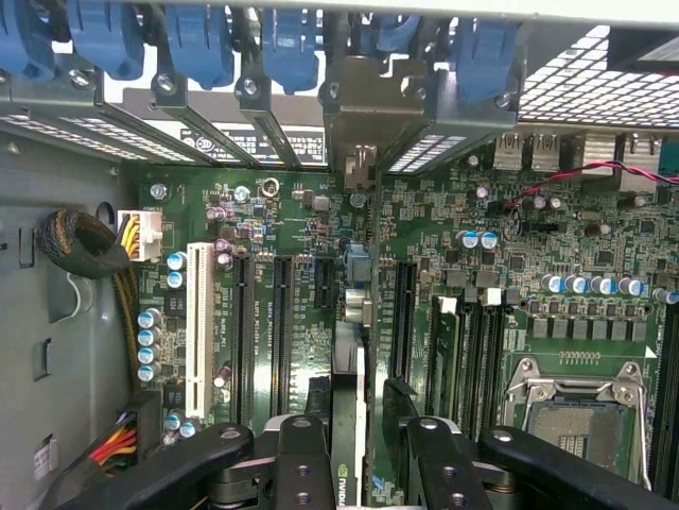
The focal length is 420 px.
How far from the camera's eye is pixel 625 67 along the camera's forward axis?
84 mm

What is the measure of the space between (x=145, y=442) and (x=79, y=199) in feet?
0.39

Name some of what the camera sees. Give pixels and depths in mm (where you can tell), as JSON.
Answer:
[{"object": "green motherboard", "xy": [446, 267], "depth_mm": 214}, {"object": "black gpu", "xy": [347, 426]}]

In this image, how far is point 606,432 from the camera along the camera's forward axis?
0.724ft

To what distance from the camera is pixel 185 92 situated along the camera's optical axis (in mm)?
101

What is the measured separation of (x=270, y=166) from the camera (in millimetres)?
203

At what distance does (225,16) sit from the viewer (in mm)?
88

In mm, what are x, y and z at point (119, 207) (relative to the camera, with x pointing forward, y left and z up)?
(204, 108, 26)

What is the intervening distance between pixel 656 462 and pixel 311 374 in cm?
19.2

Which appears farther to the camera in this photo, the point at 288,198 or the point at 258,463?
the point at 288,198

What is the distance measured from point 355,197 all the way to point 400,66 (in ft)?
0.37

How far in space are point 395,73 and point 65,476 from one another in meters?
0.19

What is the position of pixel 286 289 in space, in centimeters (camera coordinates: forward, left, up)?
(21.3, 2.6, -1.5)

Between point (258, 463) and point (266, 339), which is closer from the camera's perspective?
point (258, 463)

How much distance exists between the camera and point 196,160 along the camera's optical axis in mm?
195

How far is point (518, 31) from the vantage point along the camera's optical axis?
93 millimetres

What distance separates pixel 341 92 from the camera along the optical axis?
0.10 m

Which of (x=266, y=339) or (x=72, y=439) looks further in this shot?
(x=266, y=339)
